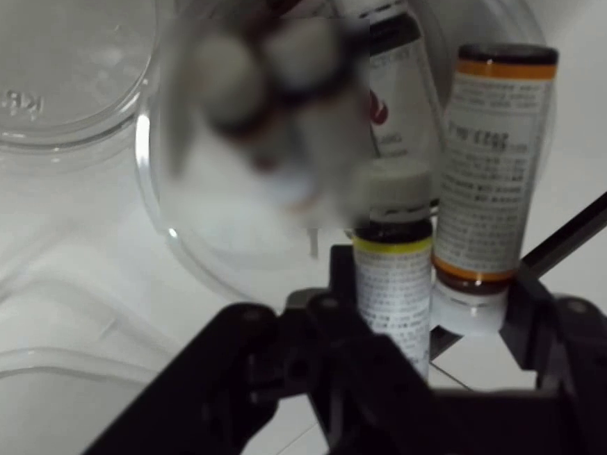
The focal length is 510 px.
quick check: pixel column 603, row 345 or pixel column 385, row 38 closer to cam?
Pixel column 603, row 345
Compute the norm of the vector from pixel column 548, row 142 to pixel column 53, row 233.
223 millimetres
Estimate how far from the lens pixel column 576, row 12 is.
199 millimetres
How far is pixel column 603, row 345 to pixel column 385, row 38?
107 millimetres
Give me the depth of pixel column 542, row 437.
84 millimetres
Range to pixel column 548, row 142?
227 millimetres
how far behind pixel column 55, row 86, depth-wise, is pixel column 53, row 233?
34 millimetres
